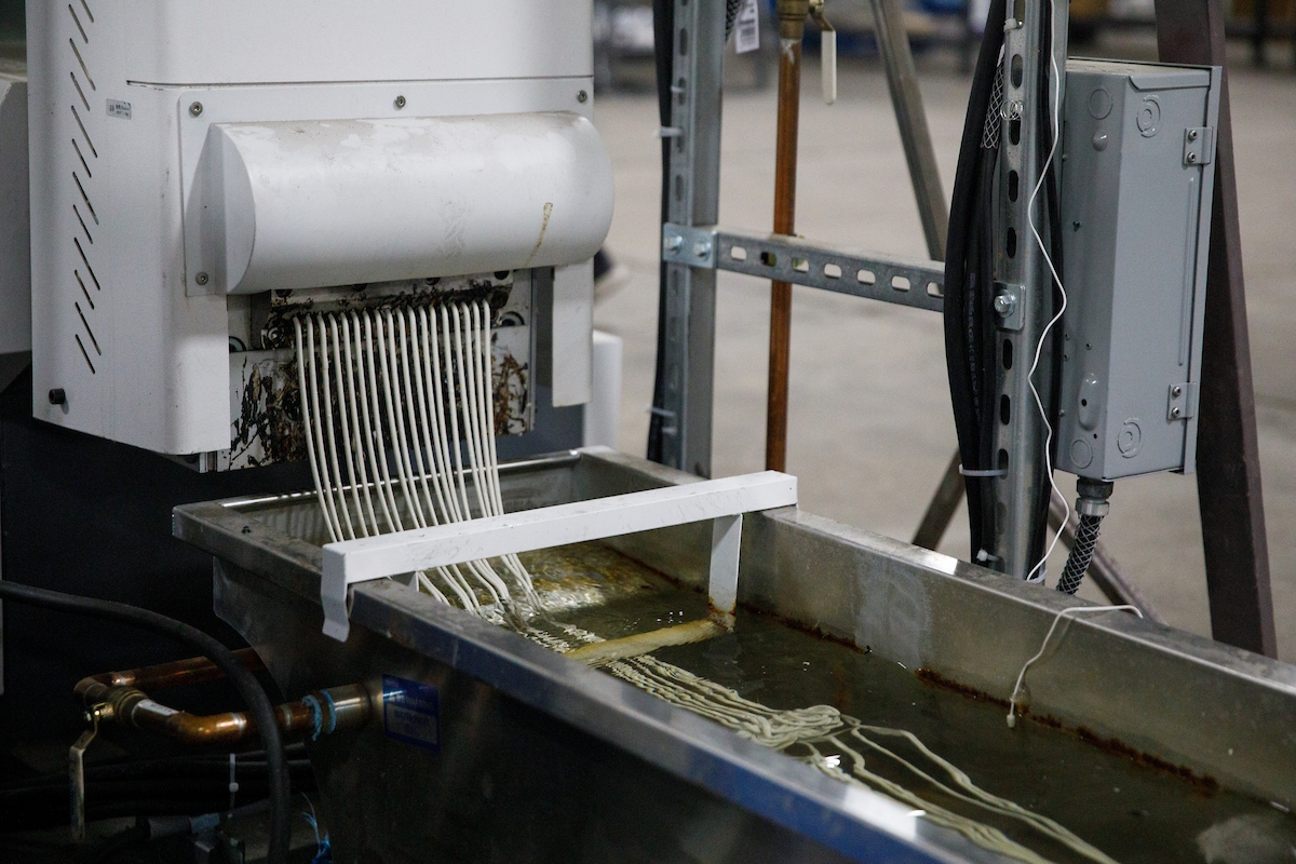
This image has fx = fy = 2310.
Looking at this photo, what's the depth of the spot at (7,205)?
a: 9.0 ft b: 4.1 ft c: 6.1 ft

c

The white bracket clamp is how far from the camera?
a: 5.6 ft b: 9.7 ft c: 16.6 ft d: 28.6 ft

a

Distance of the gray electrical box at (1134,261) from the lens?
a: 14.2 ft b: 3.8 ft c: 5.9 ft d: 9.1 ft

c

At what distance from the camera does the black flexible conduit at (1084,531) appear?
a: 6.1 ft b: 3.2 ft c: 1.7 ft

a

What's the range from the camera to the copper pipe at (215,726)?
a: 10.2 ft b: 5.4 ft

b

